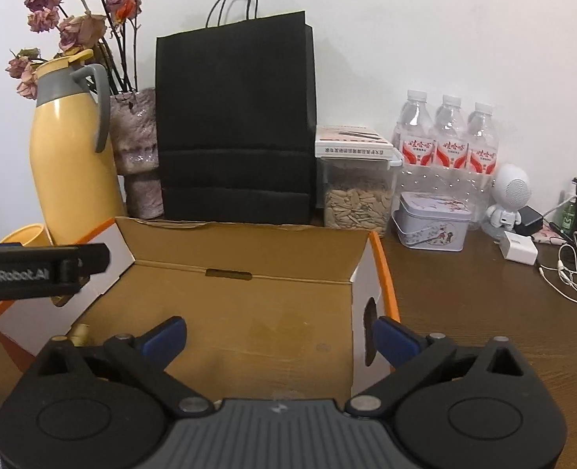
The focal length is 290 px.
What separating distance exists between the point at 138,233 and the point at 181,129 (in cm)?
18.1

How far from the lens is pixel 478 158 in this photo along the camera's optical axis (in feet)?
1.318

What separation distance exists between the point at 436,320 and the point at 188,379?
0.821 feet

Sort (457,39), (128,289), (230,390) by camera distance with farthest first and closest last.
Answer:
(457,39)
(128,289)
(230,390)

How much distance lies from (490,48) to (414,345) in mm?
547

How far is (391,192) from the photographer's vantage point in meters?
0.398

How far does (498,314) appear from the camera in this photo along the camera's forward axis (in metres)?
0.270

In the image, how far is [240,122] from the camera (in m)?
0.402

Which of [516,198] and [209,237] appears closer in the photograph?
[209,237]

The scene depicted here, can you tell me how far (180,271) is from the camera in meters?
0.354

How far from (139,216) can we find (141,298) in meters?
0.252

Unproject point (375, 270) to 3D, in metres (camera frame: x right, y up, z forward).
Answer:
(0.077, -0.032, 0.250)

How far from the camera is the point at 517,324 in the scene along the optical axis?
25.1 centimetres

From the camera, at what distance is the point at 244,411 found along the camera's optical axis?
2.05 inches

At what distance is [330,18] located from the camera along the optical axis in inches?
15.49

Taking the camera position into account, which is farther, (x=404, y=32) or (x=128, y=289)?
(x=404, y=32)

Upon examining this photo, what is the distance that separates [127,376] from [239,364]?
183 mm

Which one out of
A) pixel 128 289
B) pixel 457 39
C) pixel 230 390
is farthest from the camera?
pixel 457 39

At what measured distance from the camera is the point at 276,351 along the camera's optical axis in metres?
0.247

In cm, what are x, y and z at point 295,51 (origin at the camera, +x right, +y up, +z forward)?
(1.0, 24.1, 33.4)

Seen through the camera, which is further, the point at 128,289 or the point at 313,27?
the point at 313,27

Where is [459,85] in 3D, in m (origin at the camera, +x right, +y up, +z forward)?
(0.297, 0.260, 0.397)

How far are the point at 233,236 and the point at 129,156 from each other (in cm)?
27.2
